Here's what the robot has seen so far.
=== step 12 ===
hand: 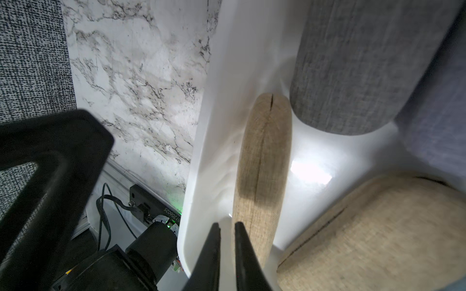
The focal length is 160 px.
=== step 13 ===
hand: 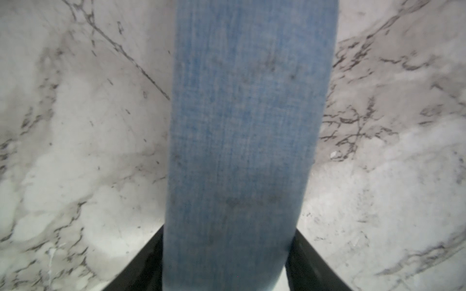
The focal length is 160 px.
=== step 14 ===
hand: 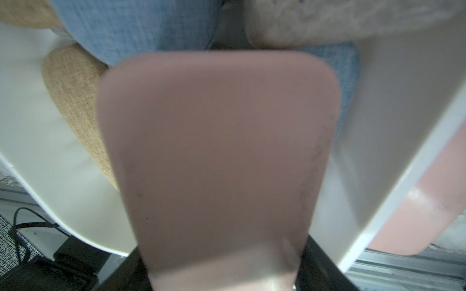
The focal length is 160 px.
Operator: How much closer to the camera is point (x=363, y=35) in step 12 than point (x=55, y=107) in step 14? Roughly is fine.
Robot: 6 centimetres.
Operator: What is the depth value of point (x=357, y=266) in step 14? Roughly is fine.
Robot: 23 centimetres.
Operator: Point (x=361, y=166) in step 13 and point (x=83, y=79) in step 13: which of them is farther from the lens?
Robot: Point (x=361, y=166) in step 13.
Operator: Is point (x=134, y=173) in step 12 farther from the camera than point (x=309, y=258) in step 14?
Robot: Yep.
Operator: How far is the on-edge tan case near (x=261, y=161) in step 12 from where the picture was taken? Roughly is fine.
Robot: 10 centimetres.
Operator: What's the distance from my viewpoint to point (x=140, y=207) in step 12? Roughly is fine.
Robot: 27 centimetres.
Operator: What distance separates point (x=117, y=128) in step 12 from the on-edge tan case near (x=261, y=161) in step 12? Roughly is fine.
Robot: 25 centimetres.
